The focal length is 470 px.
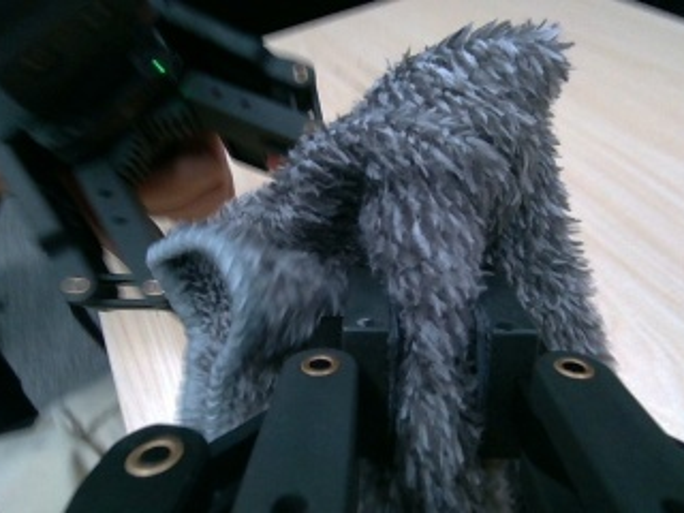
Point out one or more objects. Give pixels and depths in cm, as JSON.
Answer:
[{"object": "fuzzy grey cloth", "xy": [424, 214], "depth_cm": 8.0}]

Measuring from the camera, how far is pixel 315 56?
0.493 metres

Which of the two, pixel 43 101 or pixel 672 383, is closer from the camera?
pixel 43 101

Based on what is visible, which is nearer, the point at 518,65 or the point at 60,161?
the point at 518,65

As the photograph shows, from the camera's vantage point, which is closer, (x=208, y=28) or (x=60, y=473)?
(x=208, y=28)

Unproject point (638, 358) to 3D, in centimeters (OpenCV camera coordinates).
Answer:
(15.3, 5.2, 22.9)

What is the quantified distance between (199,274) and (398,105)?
55 mm

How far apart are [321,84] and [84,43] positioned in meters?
0.328

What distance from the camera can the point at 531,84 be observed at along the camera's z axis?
8.2cm

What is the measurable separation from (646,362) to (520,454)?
0.664ft

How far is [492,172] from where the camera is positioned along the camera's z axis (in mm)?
81

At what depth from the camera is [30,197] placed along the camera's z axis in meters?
0.147

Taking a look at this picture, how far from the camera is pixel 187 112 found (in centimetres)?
17.0

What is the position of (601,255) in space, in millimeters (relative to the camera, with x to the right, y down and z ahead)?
(160, -1, 275)

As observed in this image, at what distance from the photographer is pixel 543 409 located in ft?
0.205

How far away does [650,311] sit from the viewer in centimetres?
24.5

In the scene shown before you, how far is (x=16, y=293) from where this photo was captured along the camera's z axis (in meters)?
1.282

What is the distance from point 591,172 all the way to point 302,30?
371mm
